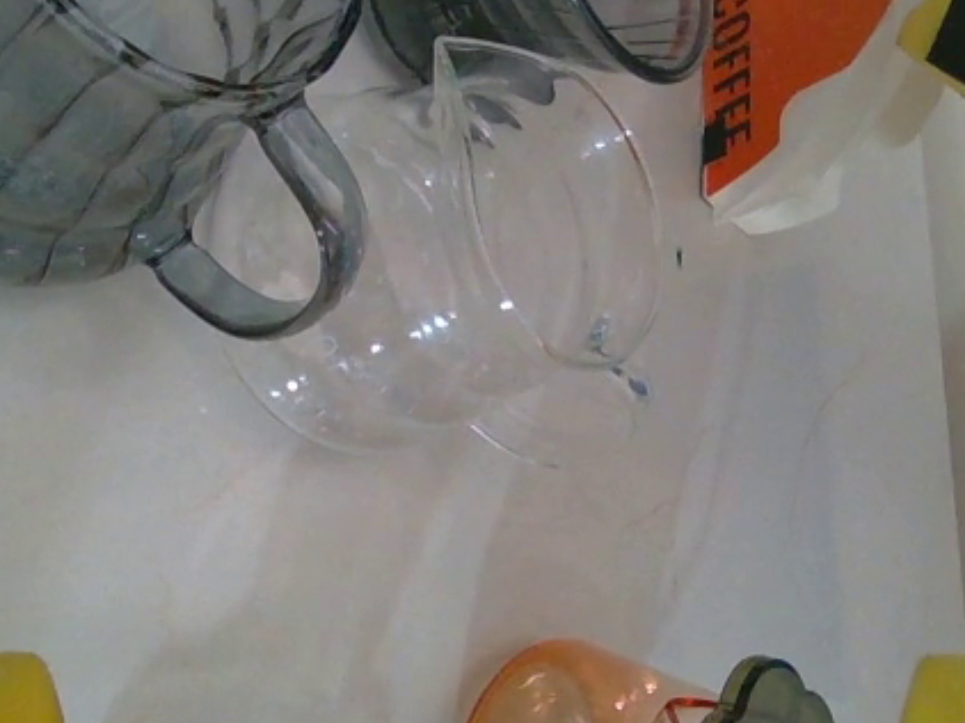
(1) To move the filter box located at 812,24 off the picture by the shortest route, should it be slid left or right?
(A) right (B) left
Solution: (A)
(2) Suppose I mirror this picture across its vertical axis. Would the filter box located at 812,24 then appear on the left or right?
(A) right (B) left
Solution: (B)
